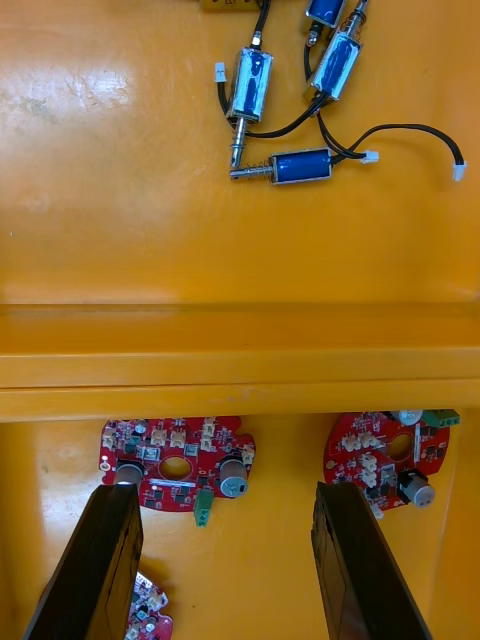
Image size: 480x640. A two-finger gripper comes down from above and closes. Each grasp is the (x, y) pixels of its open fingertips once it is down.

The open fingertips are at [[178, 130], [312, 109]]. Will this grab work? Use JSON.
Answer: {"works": false, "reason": "blocked"}

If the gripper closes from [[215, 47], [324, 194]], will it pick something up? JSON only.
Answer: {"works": true}

